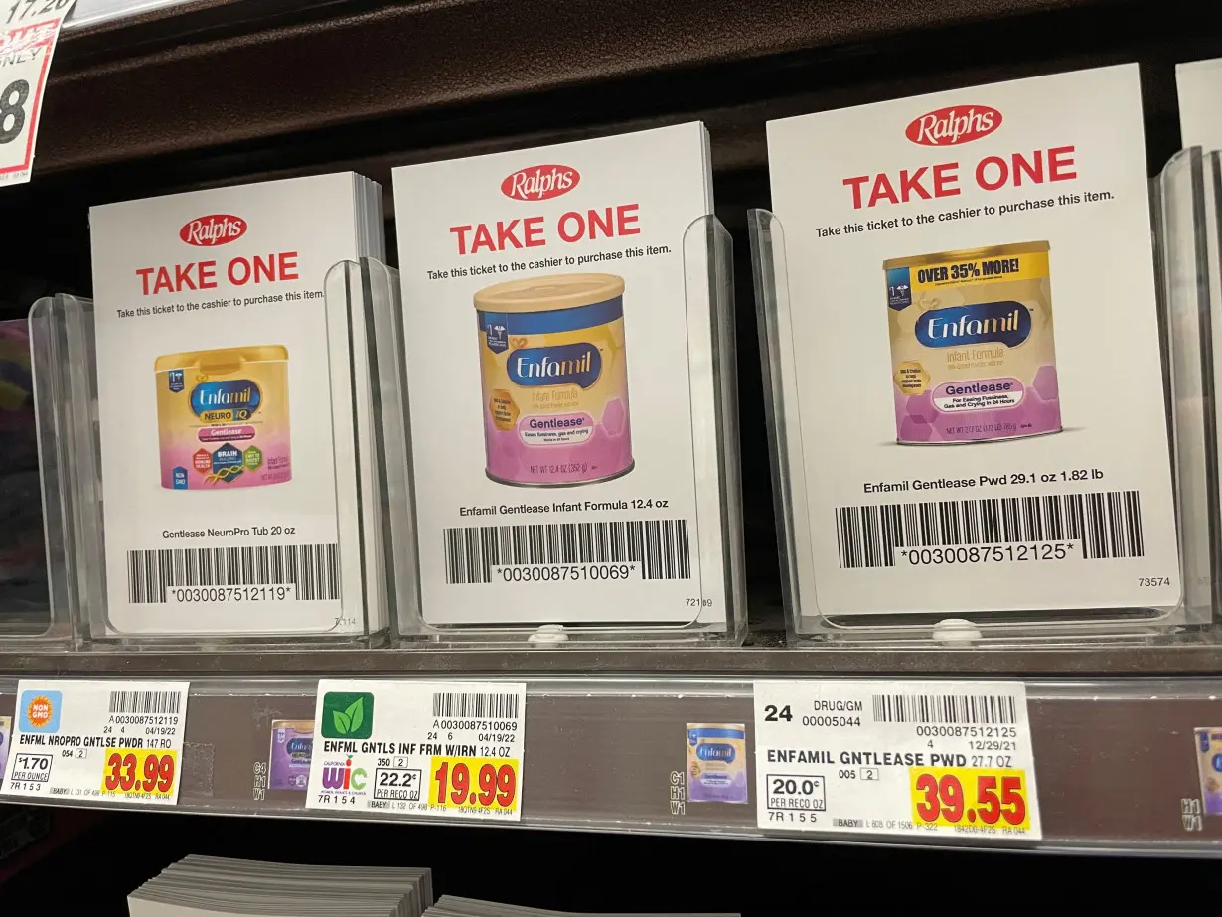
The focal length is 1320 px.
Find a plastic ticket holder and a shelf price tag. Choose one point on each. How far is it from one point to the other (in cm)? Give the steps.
Plastic ticket holder: pixel (993, 619), depth ≈ 36.3 cm
Shelf price tag: pixel (896, 757), depth ≈ 33.8 cm
Offset across the image ≈ 4.6 cm
Depth offset = 36.3 - 33.8 = 2.5 cm
Total distance = √(offset across the image² + depth offset²) = √(4.6² + 2.5²) = 5.2 cm
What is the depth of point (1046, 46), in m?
0.468
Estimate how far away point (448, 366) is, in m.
0.401
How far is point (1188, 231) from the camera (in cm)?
35.3
